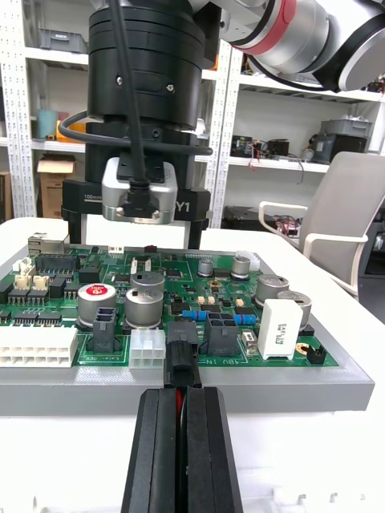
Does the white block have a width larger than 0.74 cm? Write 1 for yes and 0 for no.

1

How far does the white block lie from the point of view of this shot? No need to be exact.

15 cm.

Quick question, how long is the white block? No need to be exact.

I'd put the white block at 3 cm.

